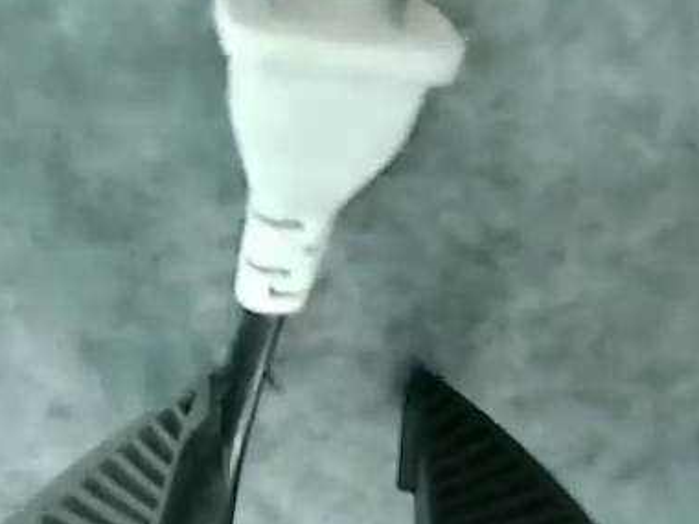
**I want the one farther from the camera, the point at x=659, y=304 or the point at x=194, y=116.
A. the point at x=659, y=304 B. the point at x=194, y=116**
A

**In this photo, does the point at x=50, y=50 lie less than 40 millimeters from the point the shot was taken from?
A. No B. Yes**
A

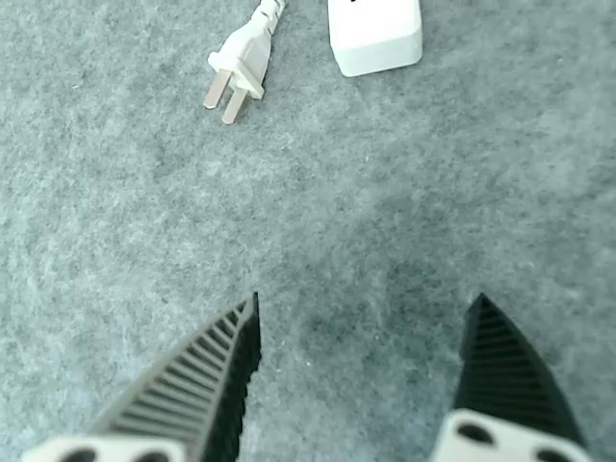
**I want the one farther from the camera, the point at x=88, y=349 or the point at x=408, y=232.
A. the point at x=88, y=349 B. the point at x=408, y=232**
A

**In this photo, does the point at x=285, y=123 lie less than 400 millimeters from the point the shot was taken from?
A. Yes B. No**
A

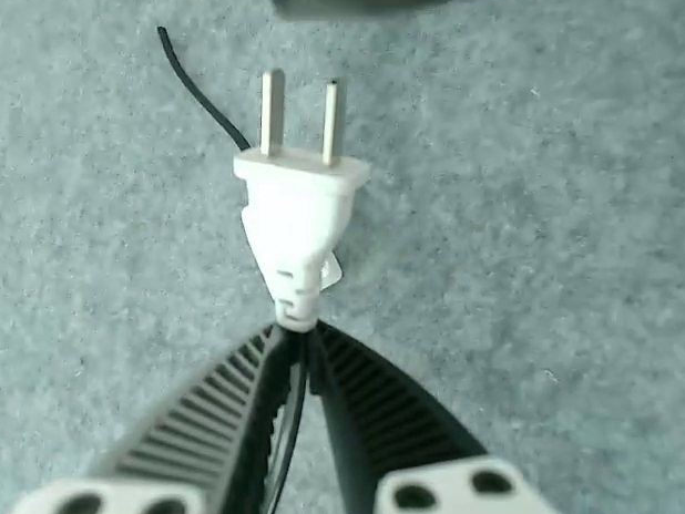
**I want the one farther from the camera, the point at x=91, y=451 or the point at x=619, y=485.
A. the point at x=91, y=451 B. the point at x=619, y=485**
A

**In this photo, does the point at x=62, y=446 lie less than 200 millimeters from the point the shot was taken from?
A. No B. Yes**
A

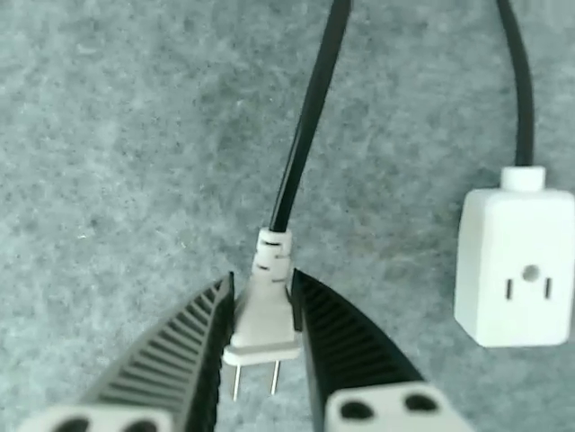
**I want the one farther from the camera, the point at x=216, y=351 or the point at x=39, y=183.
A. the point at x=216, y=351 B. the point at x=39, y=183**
B

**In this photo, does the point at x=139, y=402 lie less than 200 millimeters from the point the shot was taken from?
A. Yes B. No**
A

